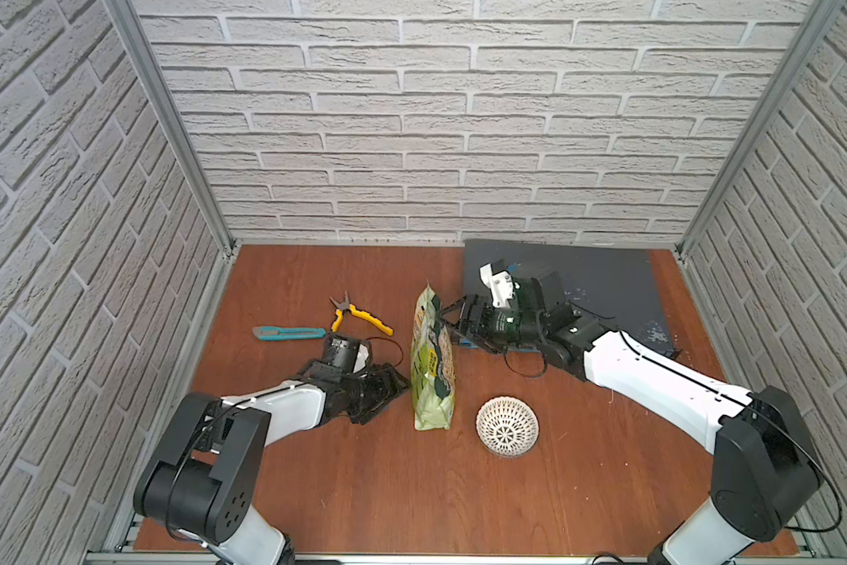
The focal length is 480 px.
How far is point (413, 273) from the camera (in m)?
1.182
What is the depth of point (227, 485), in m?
0.458
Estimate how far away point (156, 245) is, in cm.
96.0
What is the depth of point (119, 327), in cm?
84.6
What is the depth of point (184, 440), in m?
0.481
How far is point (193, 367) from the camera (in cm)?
102.4
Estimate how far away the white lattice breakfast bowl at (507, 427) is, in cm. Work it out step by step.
Actual size ≈ 11.3 cm
Endpoints: (485, 449), (529, 405)
Size in pixels = √((529 - 485)² + (449 - 405)²) = 62 px
Depth = focal length × actual size / size in pixels = 480 × 11.3 / 62 = 87.5 cm
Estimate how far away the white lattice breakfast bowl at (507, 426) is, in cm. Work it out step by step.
Actual size ≈ 10.9 cm
Endpoints: (485, 405), (529, 448)
Size in pixels = √((529 - 485)² + (448 - 405)²) = 62 px
Depth = focal length × actual size / size in pixels = 480 × 10.9 / 62 = 84.4 cm
